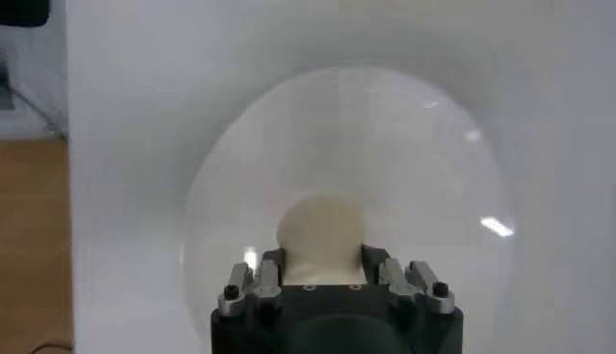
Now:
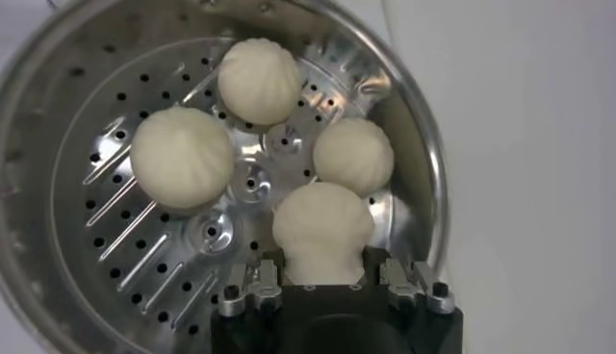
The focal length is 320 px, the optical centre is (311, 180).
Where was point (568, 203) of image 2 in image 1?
out of view
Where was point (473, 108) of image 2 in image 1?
out of view
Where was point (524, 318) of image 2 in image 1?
out of view
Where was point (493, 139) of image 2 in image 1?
out of view
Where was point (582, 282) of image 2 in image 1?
out of view
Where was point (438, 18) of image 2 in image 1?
out of view
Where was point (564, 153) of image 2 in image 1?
out of view
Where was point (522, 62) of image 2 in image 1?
out of view
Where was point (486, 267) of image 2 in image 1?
out of view
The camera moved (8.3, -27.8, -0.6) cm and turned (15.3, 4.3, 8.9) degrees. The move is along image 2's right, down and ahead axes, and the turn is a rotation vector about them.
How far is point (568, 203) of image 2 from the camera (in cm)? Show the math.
In image 1: out of view, so can't triangulate
Depth by eye ≈ 34.4 cm
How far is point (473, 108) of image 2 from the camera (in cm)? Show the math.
In image 1: out of view, so can't triangulate
Depth by eye ≈ 38.7 cm
